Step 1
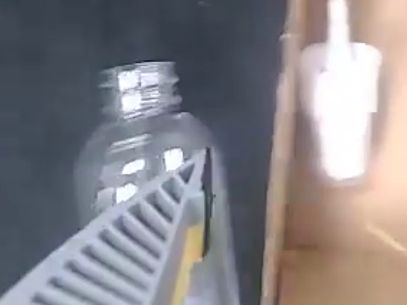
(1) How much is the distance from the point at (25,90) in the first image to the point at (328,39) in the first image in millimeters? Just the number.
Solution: 103
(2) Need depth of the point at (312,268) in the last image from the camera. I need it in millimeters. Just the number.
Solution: 211
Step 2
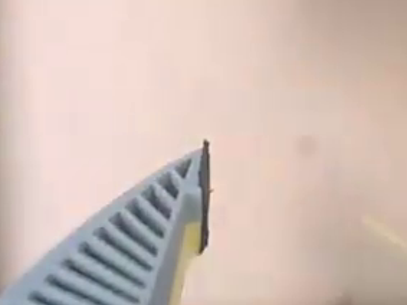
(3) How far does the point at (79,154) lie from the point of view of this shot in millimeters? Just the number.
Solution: 189
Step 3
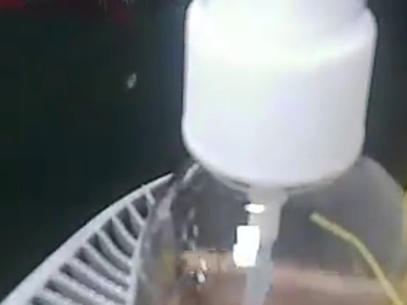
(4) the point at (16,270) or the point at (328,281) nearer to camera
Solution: point at (328,281)
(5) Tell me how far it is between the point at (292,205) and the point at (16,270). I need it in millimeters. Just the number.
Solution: 193
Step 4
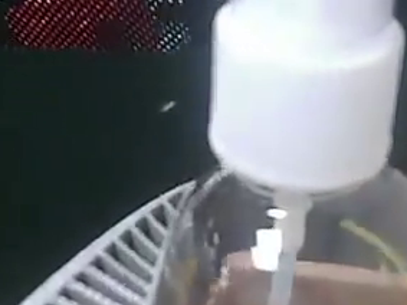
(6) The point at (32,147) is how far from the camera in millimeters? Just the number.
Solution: 307
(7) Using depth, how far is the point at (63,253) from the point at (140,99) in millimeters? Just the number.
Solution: 105
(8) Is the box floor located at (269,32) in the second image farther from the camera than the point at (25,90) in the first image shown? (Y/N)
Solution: N
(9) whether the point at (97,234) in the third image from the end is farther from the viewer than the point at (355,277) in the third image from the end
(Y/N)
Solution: N
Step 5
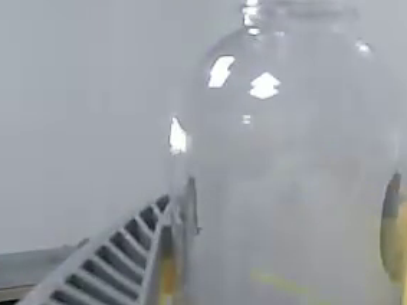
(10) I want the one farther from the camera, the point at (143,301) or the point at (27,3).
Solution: point at (27,3)
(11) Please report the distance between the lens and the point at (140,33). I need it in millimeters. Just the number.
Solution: 2134
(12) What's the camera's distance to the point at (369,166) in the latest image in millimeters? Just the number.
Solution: 127
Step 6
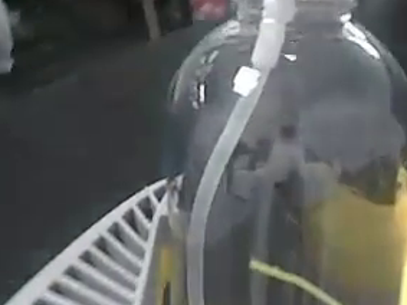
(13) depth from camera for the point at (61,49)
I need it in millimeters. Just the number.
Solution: 1834
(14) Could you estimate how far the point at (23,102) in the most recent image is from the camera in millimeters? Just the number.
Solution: 437
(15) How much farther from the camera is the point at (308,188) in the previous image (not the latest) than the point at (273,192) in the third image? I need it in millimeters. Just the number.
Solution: 32
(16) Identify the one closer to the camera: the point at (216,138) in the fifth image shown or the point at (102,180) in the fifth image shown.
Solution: point at (216,138) in the fifth image shown
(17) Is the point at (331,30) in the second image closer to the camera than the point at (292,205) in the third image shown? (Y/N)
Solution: N
